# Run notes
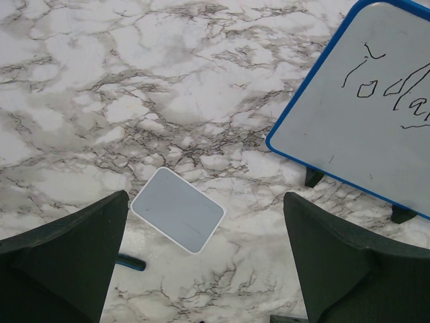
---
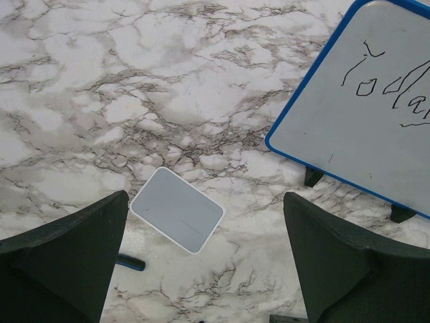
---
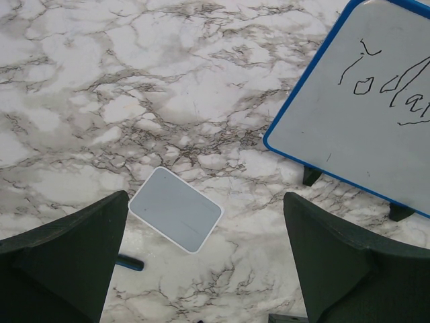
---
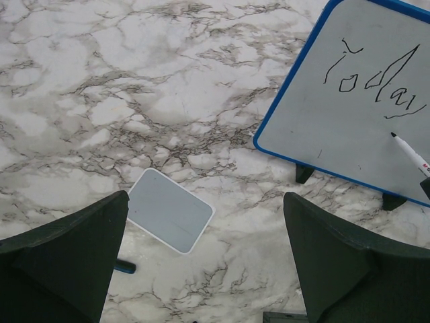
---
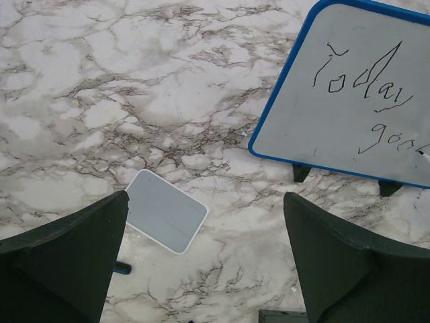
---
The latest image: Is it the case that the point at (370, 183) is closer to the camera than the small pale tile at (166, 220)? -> No
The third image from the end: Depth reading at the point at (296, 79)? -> 420 mm
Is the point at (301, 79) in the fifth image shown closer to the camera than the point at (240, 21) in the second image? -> Yes
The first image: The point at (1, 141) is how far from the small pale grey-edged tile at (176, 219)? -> 249 mm
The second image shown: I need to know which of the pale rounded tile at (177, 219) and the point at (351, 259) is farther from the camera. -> The pale rounded tile at (177, 219)
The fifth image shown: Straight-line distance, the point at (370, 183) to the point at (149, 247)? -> 334 mm
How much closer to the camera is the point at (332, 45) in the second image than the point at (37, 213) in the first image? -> 92 mm
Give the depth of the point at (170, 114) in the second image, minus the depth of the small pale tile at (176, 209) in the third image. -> 54 mm
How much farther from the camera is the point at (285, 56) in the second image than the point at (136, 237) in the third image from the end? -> 101 mm
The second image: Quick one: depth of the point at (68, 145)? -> 347 mm
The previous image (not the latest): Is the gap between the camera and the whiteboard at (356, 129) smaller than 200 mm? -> No
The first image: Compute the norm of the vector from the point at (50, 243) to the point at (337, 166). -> 338 mm
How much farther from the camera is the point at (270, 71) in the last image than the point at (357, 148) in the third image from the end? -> 117 mm
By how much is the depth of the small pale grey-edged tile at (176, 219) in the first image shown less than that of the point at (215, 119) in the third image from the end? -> 63 mm
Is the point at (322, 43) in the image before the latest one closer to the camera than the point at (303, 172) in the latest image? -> Yes
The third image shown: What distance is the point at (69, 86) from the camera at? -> 367 mm
